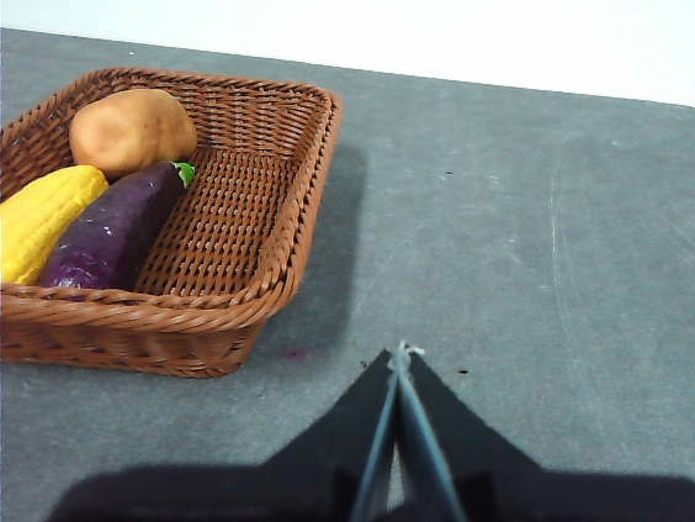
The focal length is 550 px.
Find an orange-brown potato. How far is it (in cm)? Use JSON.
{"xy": [131, 128], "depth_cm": 35.4}
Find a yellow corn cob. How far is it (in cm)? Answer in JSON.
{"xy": [40, 216], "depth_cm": 28.1}
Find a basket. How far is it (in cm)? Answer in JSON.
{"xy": [235, 225], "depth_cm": 37.0}
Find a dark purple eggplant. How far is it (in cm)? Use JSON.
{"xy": [115, 227], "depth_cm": 28.0}
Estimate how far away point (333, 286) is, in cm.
34.5
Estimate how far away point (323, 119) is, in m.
0.402
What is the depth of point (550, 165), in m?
0.535
